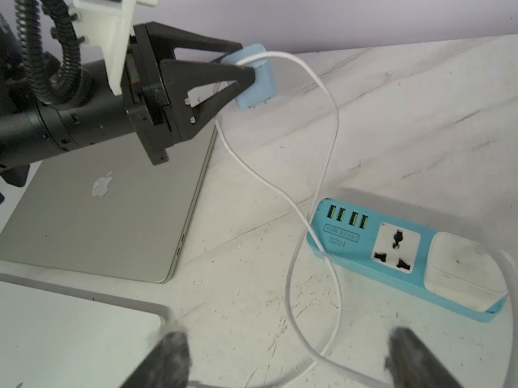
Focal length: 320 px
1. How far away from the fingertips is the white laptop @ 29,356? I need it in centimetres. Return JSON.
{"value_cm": 41.4}
